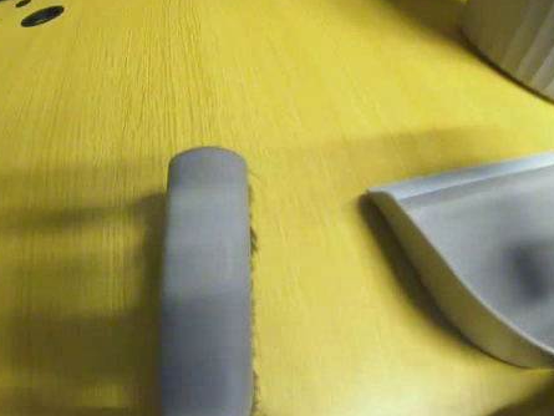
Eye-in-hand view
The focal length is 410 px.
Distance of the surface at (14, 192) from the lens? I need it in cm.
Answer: The depth is 24.2 cm.
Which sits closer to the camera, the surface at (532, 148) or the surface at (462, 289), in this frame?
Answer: The surface at (462, 289), it seems.
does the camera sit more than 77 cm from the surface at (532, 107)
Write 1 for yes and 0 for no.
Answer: 0
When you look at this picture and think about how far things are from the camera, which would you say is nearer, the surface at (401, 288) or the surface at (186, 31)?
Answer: The surface at (401, 288) is nearer the lens.
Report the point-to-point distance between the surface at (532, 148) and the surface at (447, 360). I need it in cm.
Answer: 23.5 cm or so.
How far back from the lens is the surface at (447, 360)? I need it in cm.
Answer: 19.9 cm, roughly.
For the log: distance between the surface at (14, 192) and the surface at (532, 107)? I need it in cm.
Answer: The distance is about 47.7 cm.
